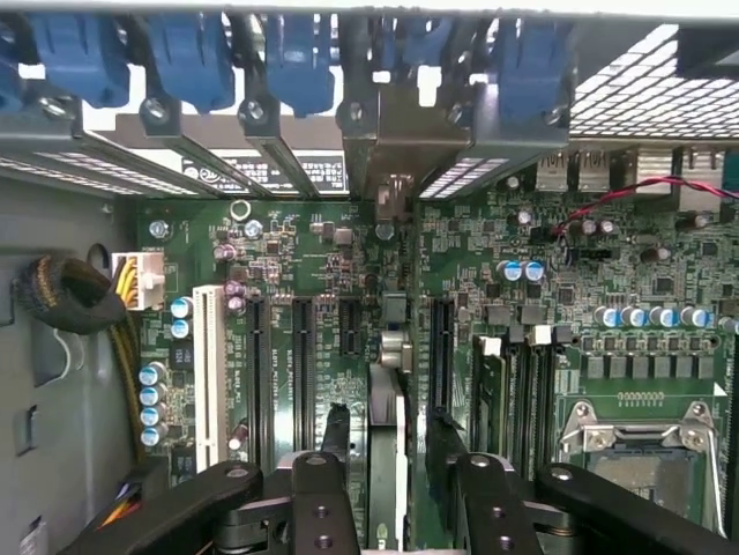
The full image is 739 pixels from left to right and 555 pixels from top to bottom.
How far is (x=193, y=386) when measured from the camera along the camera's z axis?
0.203 meters

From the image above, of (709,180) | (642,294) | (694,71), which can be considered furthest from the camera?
(642,294)

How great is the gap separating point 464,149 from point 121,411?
18.5 centimetres

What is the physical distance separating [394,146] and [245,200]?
0.387 feet

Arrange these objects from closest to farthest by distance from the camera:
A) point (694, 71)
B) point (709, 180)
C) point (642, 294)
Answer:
point (694, 71)
point (709, 180)
point (642, 294)

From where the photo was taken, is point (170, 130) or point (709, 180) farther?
point (709, 180)

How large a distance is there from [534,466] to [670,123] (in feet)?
0.502

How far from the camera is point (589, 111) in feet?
0.441

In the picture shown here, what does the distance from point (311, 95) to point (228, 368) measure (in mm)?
148

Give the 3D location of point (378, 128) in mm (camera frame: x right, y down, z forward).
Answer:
(2, -32, 95)

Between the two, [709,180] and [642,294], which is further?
[642,294]

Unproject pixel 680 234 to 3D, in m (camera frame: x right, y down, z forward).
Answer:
(0.143, -0.022, 0.206)

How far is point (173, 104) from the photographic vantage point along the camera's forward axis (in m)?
0.090

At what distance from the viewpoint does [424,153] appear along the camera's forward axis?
0.106 meters

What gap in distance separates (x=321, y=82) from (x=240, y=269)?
0.430ft

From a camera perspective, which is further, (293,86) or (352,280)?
(352,280)

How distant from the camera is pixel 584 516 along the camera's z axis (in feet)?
0.292

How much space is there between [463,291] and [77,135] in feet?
0.512

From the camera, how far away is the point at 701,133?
161mm

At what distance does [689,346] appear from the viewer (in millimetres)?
209

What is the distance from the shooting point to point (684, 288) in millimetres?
208

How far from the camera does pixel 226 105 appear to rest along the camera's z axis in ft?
0.292

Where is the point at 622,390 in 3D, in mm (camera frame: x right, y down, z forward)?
(118, 50, 210)
